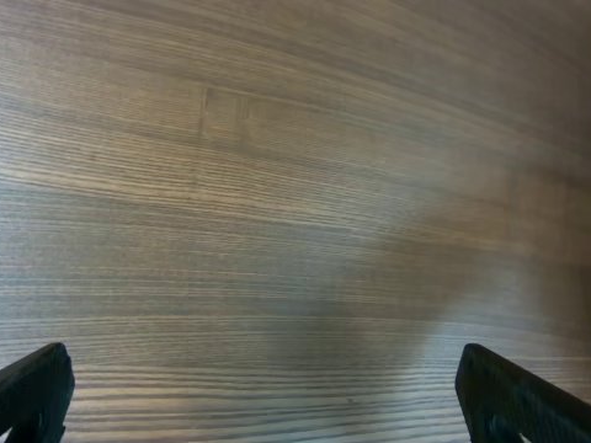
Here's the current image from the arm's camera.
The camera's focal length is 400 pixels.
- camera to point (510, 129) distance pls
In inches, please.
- approx. 19.3 inches
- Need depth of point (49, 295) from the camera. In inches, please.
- approx. 10.1 inches
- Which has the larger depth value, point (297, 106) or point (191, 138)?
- point (297, 106)
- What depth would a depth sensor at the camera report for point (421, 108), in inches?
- approx. 16.8 inches
